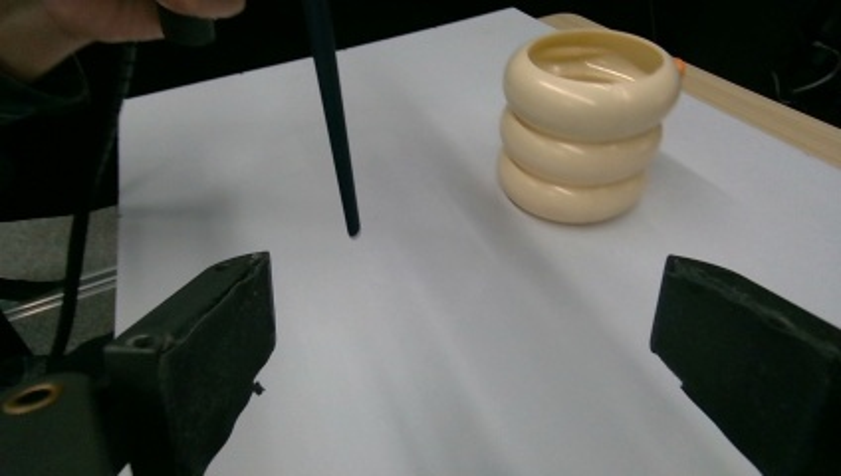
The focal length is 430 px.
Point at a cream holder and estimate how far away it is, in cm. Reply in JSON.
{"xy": [603, 96], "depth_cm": 23.0}
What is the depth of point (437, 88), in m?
0.44
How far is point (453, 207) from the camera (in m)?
0.32
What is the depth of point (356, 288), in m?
0.27
